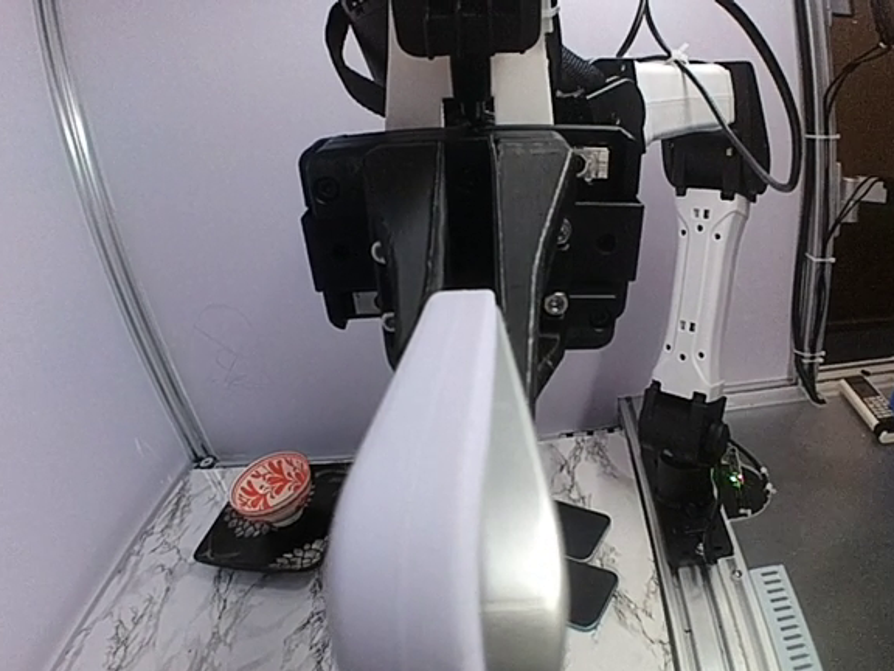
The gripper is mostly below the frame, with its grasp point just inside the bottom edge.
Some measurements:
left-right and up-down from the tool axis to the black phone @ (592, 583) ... 4.4 in to the right, 11.1 in down
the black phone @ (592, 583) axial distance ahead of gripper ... 11.2 in
